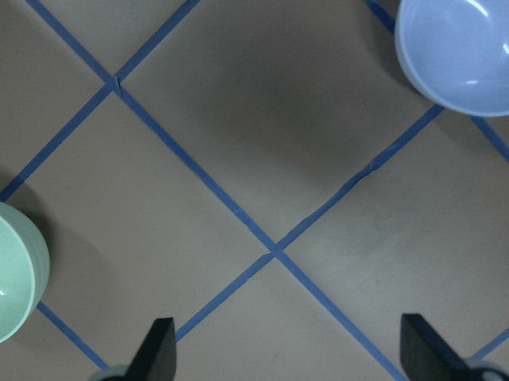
To grab the green bowl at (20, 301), do I steer left or right? Format: JSON -> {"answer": "left"}
Find the distance between the green bowl and the camera. I need it in cm. Format: JSON -> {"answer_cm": 38.6}
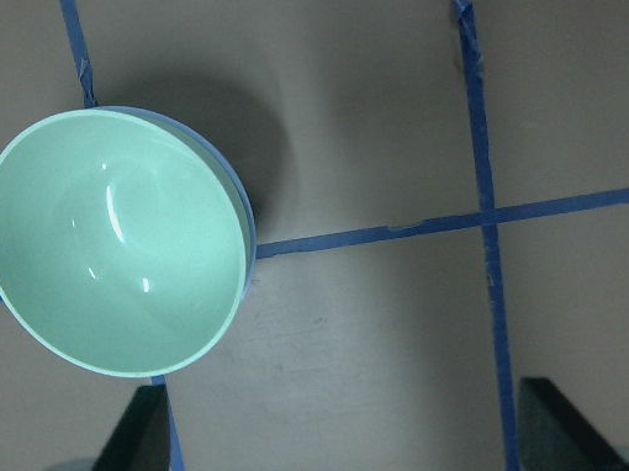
To grab the green bowl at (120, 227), do I steer left or right? Format: JSON -> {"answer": "left"}
Find the distance between the green bowl and the camera. I need it in cm. Format: JSON -> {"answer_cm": 38.8}
